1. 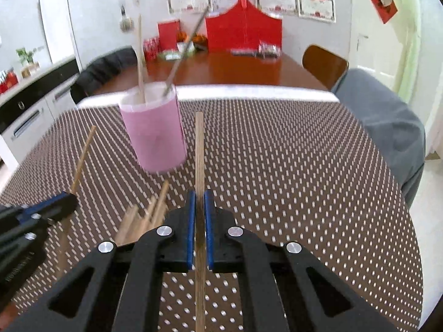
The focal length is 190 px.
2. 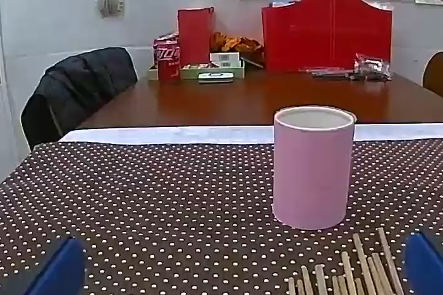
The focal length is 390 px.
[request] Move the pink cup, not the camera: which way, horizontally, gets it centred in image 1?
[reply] right
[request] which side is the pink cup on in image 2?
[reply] right
